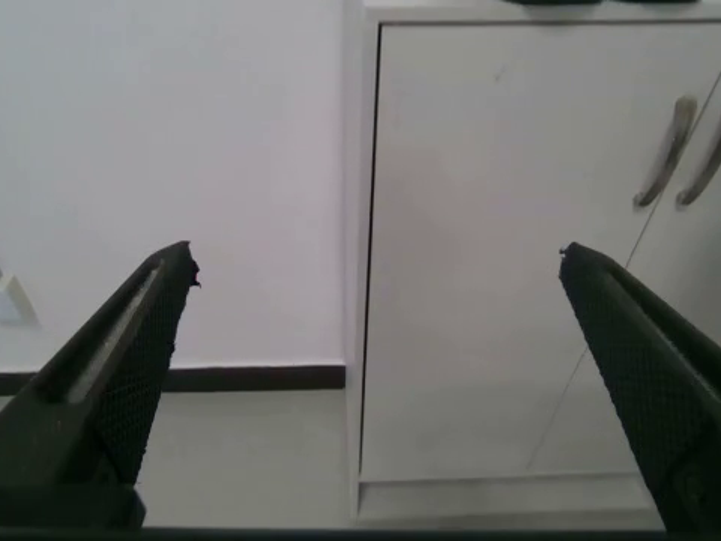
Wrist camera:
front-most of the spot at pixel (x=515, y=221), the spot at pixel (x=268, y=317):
the spot at pixel (x=515, y=221)
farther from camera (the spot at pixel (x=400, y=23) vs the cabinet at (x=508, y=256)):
the cabinet at (x=508, y=256)
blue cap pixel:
not in this picture
